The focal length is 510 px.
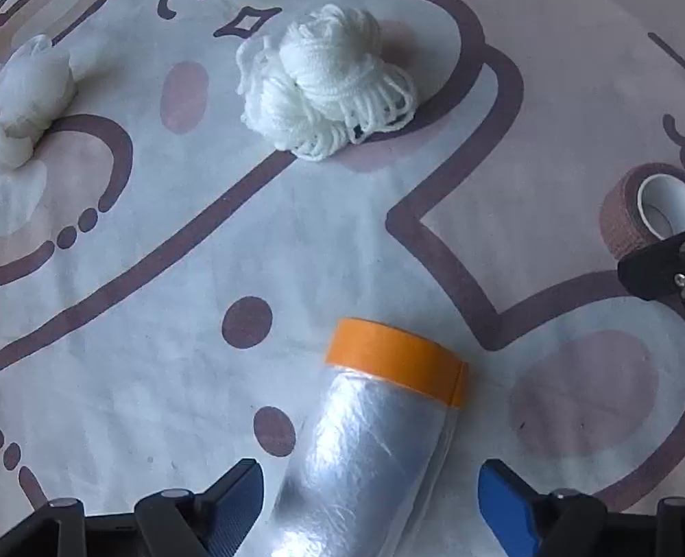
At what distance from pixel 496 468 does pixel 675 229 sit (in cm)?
11.7

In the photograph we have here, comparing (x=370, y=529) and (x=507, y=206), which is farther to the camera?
(x=507, y=206)

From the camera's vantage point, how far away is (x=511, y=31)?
0.227 metres

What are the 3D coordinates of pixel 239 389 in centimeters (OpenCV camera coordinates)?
(-4.0, 4.2, 19.2)

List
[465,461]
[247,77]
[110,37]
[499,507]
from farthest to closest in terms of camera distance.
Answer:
[110,37] → [247,77] → [465,461] → [499,507]

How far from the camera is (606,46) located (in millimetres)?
218

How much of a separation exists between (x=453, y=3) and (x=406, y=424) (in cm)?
21.6

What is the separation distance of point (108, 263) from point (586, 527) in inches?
8.54

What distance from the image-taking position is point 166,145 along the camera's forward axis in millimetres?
236

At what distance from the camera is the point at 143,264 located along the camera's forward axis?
0.217m

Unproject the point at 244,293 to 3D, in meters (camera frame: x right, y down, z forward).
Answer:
(-0.039, 0.005, 0.204)

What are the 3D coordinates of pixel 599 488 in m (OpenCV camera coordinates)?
(0.095, 0.075, 0.160)

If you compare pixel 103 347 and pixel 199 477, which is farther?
pixel 103 347

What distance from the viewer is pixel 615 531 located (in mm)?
80

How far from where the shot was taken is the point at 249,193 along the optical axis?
21.7cm

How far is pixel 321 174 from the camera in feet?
0.703

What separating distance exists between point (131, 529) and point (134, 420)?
0.121 metres

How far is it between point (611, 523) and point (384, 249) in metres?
0.136

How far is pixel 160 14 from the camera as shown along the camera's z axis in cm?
27.2

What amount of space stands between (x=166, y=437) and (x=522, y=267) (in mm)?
157

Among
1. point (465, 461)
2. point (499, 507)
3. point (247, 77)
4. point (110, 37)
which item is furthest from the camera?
point (110, 37)

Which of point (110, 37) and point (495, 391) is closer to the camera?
point (495, 391)

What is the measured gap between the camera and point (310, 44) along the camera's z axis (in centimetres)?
17.7
